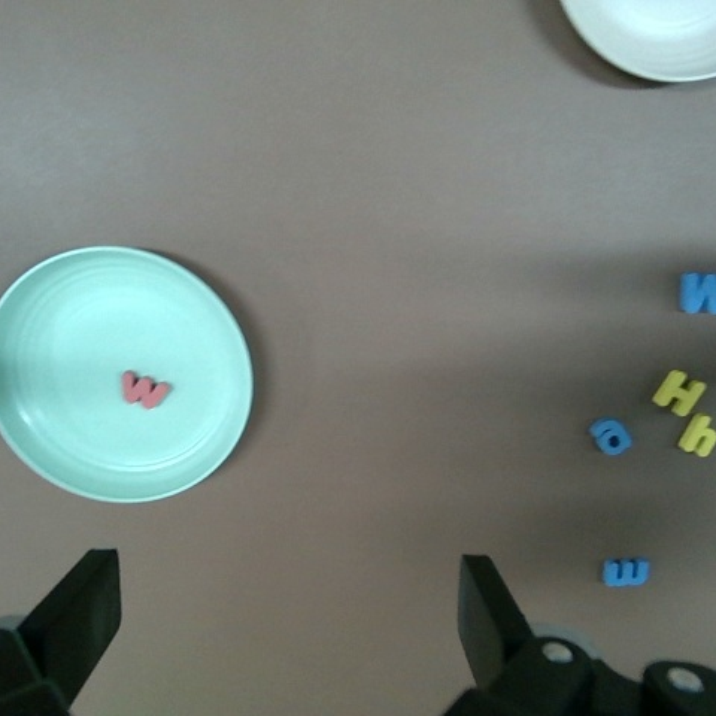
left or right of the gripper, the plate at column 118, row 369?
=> It's left for the plate at column 118, row 369.
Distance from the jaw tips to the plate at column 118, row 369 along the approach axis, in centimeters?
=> 28.9cm along the approach axis.
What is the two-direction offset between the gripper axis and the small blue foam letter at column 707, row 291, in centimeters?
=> It's 30.8cm right and 9.4cm up in the gripper's frame.
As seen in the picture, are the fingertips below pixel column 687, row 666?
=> No.
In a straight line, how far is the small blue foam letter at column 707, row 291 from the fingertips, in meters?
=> That's about 0.436m.
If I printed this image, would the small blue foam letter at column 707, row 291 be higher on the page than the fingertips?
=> Yes.
